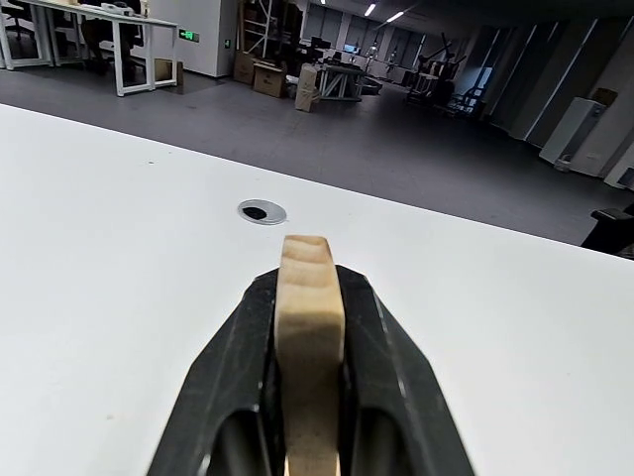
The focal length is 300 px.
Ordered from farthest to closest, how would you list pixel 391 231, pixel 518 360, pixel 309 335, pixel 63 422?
pixel 391 231
pixel 518 360
pixel 63 422
pixel 309 335

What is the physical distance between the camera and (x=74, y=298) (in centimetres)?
19.2

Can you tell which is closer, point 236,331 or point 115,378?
point 236,331

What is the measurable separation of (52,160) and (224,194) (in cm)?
17.8

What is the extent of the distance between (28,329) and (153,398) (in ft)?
0.280

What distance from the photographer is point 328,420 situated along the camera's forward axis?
0.067 metres

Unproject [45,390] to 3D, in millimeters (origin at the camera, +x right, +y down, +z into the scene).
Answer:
(-131, 65, 146)

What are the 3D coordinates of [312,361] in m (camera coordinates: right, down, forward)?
(0.000, 0.021, 0.061)

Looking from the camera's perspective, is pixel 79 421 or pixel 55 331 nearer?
pixel 79 421

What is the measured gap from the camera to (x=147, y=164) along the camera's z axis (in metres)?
0.352

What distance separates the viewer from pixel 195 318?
0.657 ft

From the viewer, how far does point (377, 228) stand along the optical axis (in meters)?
0.354

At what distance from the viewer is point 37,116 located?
1.259 feet

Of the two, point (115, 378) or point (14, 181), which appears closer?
point (115, 378)

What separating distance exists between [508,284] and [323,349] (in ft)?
1.091

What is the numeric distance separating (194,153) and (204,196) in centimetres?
11.3

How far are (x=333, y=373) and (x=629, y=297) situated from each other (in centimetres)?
48.1

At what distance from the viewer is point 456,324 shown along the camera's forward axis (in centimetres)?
25.3

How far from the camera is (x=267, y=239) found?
29.0cm

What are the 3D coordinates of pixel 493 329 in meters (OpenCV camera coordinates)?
(0.155, 0.061, 0.259)

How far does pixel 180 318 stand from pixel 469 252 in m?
0.317

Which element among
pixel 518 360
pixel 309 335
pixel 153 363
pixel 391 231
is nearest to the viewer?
pixel 309 335

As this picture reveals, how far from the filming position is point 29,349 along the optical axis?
160 mm
